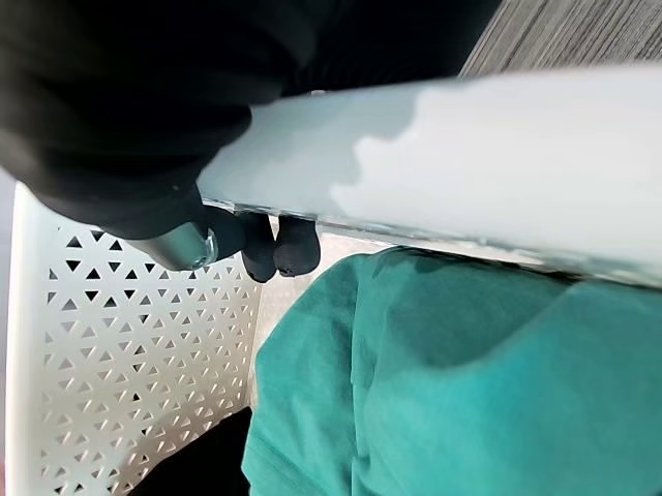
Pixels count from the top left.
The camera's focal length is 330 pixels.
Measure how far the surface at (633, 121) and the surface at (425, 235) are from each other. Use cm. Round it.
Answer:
Approximately 3 cm
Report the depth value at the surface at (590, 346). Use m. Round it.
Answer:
Approximately 0.06 m
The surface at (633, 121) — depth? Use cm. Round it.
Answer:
Approximately 4 cm
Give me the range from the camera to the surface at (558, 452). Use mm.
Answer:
Approximately 64 mm
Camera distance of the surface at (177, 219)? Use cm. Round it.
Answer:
Approximately 8 cm
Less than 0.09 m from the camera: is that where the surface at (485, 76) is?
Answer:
Yes
